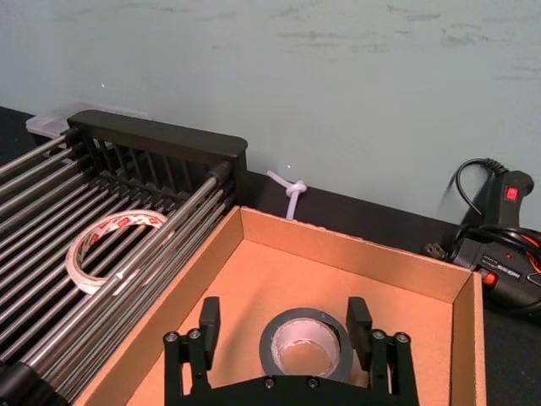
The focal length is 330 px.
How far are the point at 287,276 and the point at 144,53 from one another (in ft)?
1.036

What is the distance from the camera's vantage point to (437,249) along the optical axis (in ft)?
0.936

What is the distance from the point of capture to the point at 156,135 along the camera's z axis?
31.4 centimetres

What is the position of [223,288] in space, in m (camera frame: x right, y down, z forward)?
(-0.041, 0.067, 0.280)

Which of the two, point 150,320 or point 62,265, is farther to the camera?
point 62,265

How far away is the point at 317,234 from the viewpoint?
10.96 inches

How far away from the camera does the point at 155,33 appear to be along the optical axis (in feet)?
1.222

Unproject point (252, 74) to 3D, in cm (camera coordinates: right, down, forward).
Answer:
(-2.1, -13.9, 34.6)

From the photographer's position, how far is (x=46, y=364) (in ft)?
0.534

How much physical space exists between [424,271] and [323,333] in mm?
93

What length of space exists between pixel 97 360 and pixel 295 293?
146mm

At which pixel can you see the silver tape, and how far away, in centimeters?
(307, 339), 23.8 centimeters

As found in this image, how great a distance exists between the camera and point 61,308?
25.9 centimetres

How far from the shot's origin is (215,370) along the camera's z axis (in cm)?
22.8

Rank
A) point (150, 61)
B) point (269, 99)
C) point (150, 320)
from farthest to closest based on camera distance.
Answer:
point (150, 61), point (269, 99), point (150, 320)

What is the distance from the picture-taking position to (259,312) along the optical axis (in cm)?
26.0

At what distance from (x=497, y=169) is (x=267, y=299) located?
0.224 m

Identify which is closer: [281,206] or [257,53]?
[257,53]
